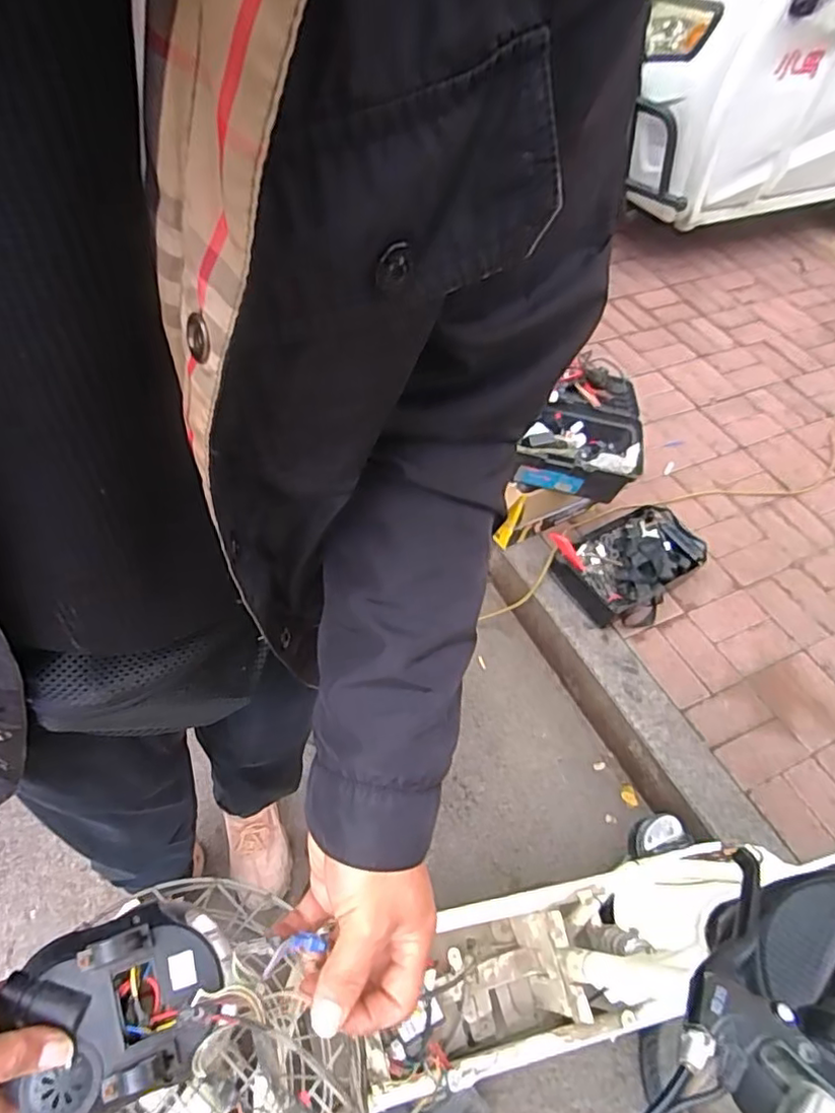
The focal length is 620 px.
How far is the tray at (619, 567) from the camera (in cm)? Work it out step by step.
Edge pixels: (551, 564), (705, 564)
True size ≈ 37.3 cm
Size in the image = 705 - 551 = 154 px
Depth = focal length · true size / size in the image = 620 · 37.3 / 154 = 150.2 cm
